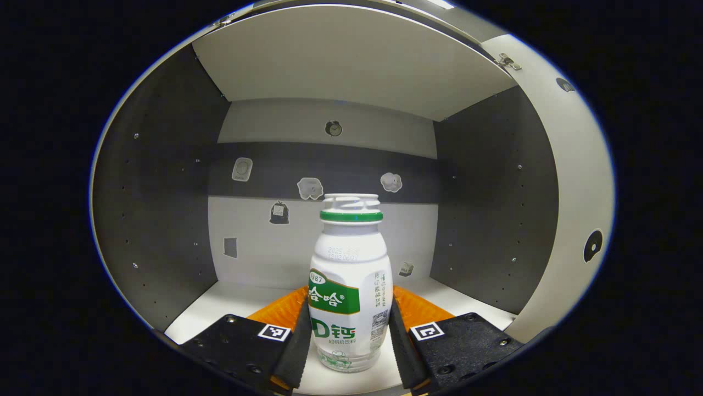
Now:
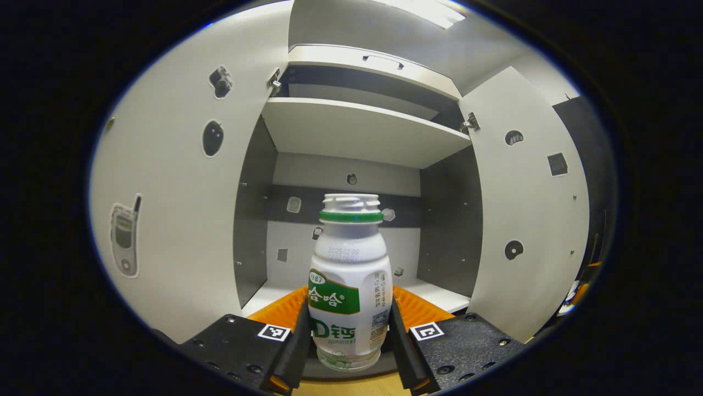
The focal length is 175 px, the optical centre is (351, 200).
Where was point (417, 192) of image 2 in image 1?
[432, 153]
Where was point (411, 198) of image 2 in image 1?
[424, 161]
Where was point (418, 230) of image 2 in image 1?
[434, 207]
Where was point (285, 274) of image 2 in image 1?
[234, 274]
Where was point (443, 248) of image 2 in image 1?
[476, 237]
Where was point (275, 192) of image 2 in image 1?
[221, 155]
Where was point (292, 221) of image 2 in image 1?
[242, 195]
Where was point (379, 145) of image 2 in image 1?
[375, 73]
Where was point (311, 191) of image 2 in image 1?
[271, 148]
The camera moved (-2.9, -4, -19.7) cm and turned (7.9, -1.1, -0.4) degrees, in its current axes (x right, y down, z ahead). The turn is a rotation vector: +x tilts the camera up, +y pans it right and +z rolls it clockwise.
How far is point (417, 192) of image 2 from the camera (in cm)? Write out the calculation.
In image 1: (432, 153)
Lens distortion: too large to triangulate
Depth by eye ≈ 58.0 cm
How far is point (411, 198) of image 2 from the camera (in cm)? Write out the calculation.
In image 1: (424, 161)
Lens distortion: too large to triangulate
Depth by eye ≈ 56.7 cm
